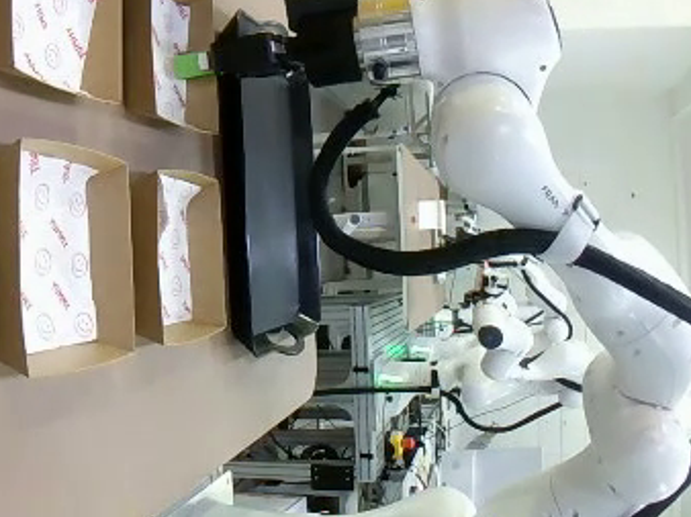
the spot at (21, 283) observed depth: 40 cm
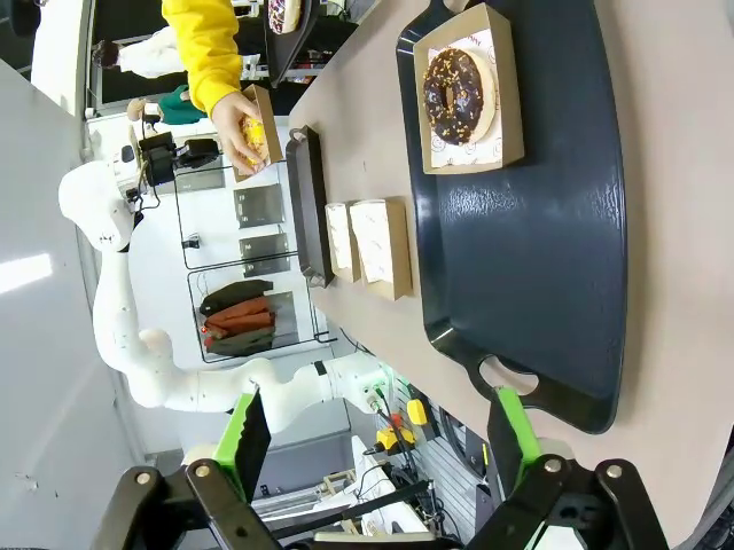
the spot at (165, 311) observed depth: 398 cm
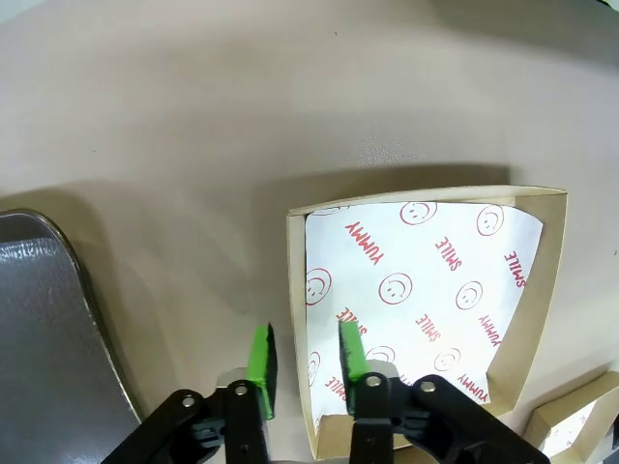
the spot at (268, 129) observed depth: 14 cm
